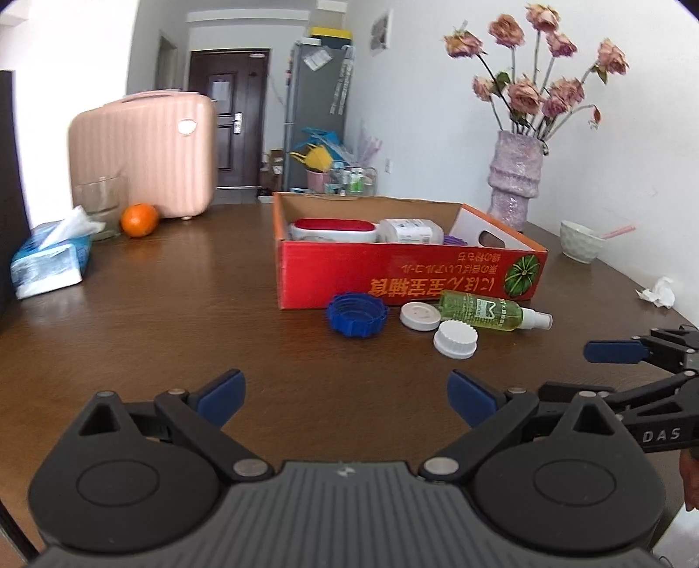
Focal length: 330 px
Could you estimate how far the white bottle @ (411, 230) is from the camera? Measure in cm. 45.3 centimetres
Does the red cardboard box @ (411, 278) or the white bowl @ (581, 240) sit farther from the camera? the white bowl
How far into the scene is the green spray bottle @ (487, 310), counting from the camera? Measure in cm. 30.0 centimetres
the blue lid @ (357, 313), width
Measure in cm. 5.3 centimetres
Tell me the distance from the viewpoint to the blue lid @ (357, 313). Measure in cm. 29.8 centimetres
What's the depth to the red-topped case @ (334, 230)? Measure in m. 0.463 metres
